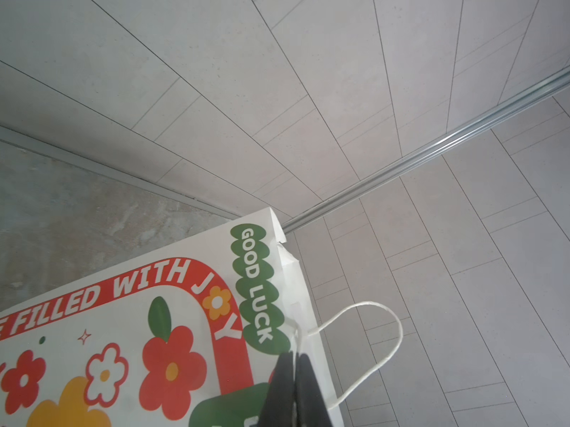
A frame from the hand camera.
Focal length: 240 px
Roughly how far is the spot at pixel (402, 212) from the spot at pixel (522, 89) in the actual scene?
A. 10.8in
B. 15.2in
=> B. 15.2in
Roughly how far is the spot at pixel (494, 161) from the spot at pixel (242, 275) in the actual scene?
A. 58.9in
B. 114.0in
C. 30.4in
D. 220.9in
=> C. 30.4in
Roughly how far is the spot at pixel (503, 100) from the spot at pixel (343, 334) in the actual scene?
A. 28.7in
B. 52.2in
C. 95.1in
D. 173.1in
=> A. 28.7in
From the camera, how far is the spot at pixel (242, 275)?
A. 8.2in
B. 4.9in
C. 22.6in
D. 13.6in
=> B. 4.9in
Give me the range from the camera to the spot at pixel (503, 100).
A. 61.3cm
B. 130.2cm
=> A. 61.3cm
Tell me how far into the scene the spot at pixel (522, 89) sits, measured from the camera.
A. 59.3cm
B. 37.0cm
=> A. 59.3cm
